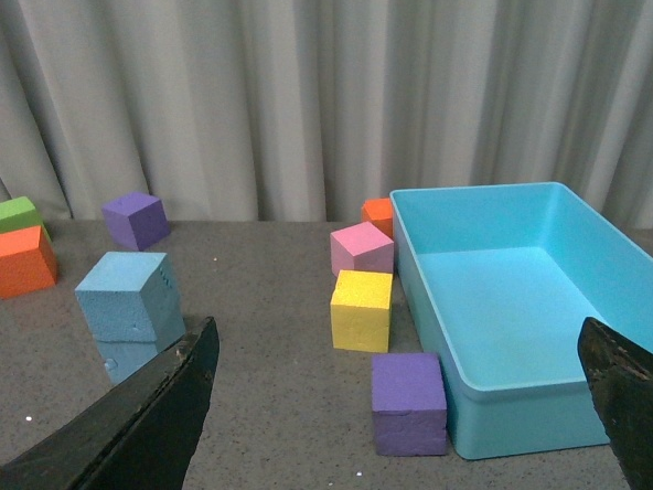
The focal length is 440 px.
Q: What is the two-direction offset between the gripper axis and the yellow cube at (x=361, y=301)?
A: left: 0.1 cm; down: 21.2 cm
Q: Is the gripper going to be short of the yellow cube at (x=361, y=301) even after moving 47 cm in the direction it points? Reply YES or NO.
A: NO
